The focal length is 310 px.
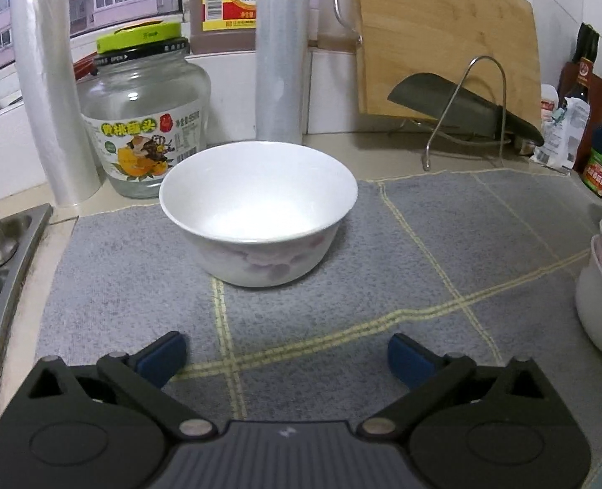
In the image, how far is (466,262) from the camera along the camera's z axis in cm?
20.1

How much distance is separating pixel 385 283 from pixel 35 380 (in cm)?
17.6

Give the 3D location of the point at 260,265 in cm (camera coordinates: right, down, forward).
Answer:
(-2.0, 1.0, 15.2)

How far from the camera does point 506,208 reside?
27.4cm

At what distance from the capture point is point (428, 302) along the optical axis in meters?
0.17

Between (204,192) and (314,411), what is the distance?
0.14 m

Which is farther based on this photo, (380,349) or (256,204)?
(256,204)

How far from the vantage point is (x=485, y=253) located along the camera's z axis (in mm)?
210

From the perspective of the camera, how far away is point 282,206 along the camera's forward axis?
0.22 metres

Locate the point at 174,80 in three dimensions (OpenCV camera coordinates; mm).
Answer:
(-99, -133, 210)

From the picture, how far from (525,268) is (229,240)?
0.719ft

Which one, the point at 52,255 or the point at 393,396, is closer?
the point at 393,396

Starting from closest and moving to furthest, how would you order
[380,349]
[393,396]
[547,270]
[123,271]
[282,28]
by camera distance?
[393,396]
[380,349]
[123,271]
[547,270]
[282,28]

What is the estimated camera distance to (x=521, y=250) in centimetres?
21.7

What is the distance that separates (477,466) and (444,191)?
0.28 meters

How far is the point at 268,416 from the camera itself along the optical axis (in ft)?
0.38

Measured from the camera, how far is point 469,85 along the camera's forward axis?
30.8 cm

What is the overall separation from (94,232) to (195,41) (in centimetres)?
23.5

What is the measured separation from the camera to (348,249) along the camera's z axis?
20.4 cm

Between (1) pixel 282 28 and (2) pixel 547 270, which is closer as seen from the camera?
(2) pixel 547 270

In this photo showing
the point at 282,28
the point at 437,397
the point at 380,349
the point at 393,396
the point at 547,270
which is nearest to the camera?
the point at 437,397

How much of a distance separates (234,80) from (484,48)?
325mm

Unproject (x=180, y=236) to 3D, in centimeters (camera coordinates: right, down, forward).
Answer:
(-8.4, -0.7, 20.8)
